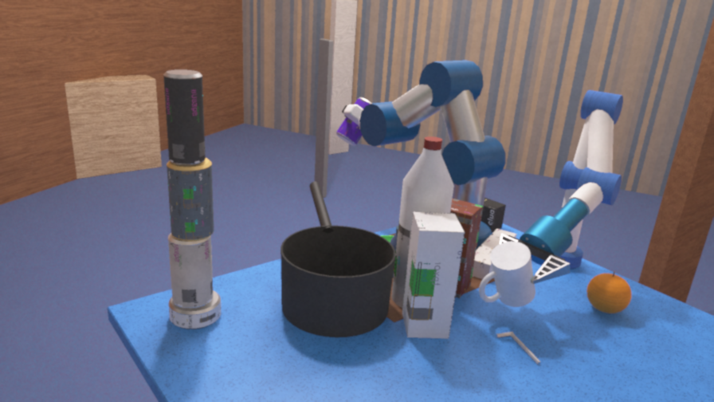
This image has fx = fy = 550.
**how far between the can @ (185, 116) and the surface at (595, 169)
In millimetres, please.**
765 mm

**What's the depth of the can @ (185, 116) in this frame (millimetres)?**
786 mm

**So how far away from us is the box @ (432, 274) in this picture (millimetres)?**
880 mm

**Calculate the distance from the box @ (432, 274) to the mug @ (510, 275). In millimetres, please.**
145 mm

